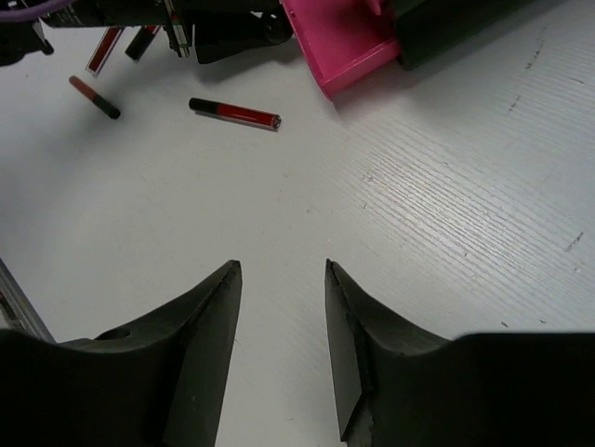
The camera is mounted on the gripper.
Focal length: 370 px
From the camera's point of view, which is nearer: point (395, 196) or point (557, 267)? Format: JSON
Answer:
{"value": "point (557, 267)"}
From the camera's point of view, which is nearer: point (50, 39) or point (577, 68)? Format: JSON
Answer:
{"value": "point (577, 68)"}
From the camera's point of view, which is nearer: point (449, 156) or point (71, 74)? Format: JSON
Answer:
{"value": "point (449, 156)"}
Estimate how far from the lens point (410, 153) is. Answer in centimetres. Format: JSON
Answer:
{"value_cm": 28.3}
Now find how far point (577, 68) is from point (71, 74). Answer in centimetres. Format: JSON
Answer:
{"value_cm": 55.1}
